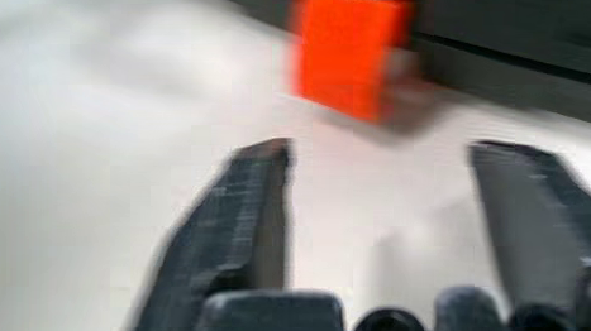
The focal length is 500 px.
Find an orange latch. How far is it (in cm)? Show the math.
Location: (351, 13)
Endpoints: (295, 29), (388, 52)
Size in pixels = √((388 − 295)² + (52 − 29)²) = 96 px
True size ≈ 2.6 cm
Distance = focal length × true size / size in pixels = 500 × 2.6 / 96 = 13.5 cm
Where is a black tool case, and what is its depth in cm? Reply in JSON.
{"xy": [585, 18], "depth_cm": 11.7}
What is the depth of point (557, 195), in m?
0.075
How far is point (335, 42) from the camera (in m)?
0.133
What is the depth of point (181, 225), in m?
0.069
